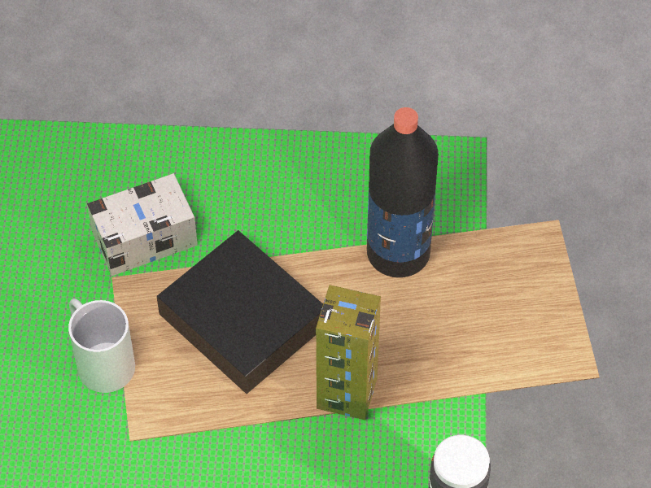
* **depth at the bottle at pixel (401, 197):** 253 cm
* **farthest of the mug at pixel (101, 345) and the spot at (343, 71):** The spot at (343, 71)
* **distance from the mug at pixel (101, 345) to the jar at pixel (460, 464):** 54 cm
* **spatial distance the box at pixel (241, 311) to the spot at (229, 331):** 3 cm
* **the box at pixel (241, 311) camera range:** 261 cm
